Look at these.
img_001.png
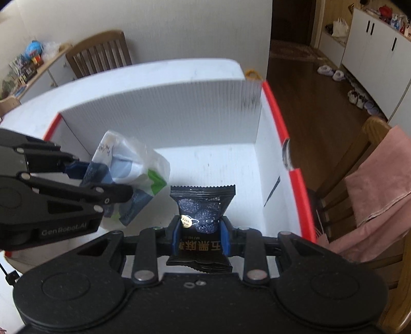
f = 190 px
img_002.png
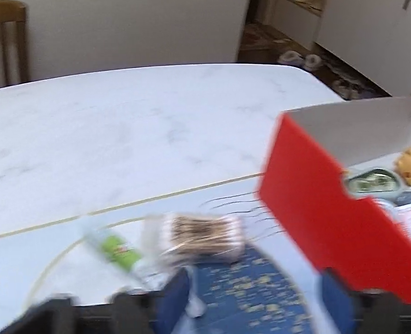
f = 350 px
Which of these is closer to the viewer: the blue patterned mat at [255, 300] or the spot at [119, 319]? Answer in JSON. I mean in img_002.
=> {"answer": "spot at [119, 319]"}
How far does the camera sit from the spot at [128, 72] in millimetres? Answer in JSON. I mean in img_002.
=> {"answer_mm": 563}
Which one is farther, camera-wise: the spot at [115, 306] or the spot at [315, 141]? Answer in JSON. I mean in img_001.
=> {"answer": "spot at [315, 141]"}
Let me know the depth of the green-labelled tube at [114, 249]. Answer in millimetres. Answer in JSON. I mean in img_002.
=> {"answer_mm": 290}
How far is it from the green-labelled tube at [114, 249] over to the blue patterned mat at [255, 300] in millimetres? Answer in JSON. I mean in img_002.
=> {"answer_mm": 131}
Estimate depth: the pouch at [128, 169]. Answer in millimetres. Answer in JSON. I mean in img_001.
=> {"answer_mm": 162}
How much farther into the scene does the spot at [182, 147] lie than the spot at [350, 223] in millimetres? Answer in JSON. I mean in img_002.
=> {"answer_mm": 172}
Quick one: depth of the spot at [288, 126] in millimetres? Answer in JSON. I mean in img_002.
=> {"answer_mm": 305}
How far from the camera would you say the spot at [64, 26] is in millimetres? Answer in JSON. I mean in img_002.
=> {"answer_mm": 1062}
